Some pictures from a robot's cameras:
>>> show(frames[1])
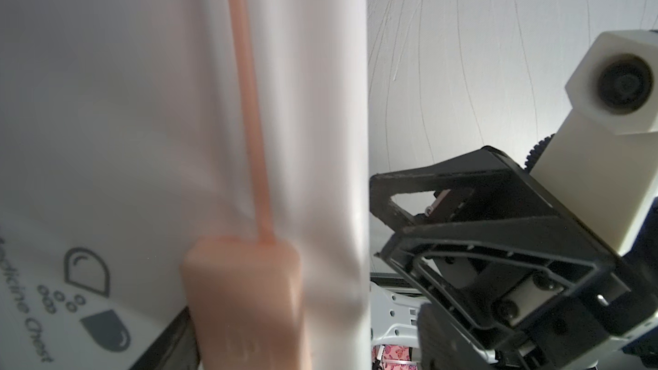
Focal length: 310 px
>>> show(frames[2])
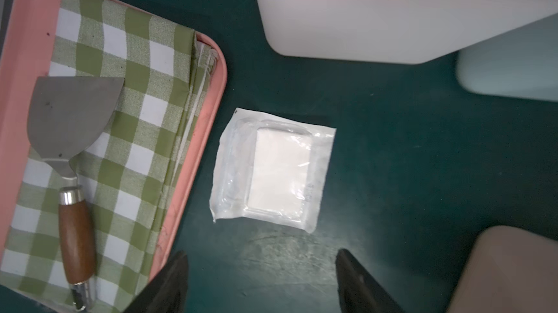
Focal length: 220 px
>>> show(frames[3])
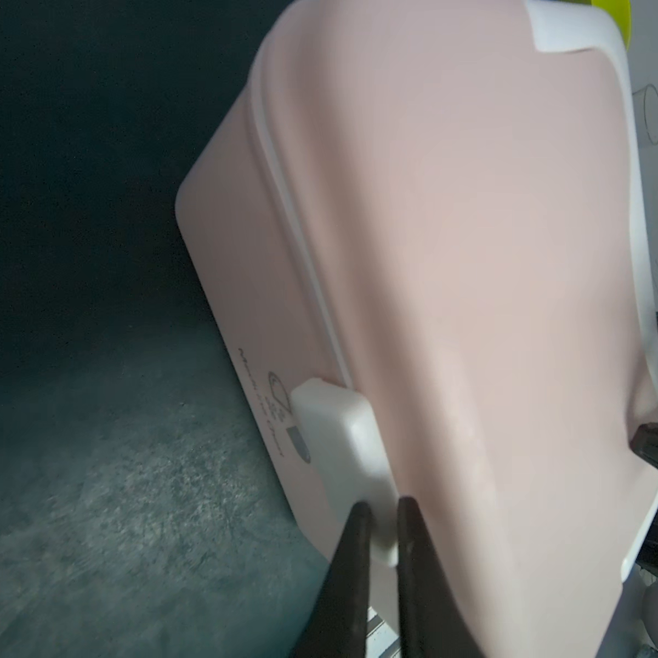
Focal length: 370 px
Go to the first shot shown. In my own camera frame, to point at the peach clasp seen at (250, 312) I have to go up.
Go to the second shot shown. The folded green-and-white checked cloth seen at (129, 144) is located 0.18 meters from the end effector's fingertips.
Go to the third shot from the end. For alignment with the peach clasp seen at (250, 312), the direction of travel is left.
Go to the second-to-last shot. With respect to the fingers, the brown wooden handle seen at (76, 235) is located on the left.
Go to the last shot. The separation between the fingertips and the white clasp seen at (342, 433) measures 0.03 meters.
